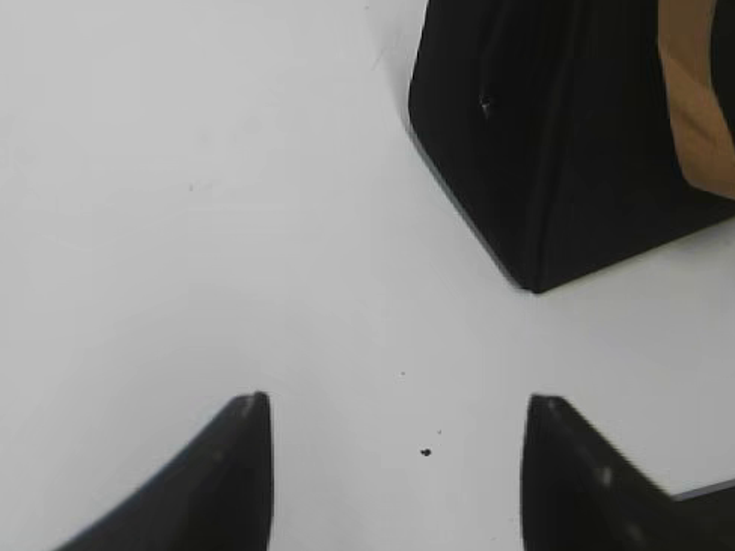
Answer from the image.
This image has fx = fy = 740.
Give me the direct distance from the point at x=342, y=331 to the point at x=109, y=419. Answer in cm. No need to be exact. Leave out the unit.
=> 11
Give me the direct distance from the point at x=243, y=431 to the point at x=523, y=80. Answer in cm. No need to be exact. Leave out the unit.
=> 26
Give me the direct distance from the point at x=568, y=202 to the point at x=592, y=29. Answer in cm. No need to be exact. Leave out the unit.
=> 9
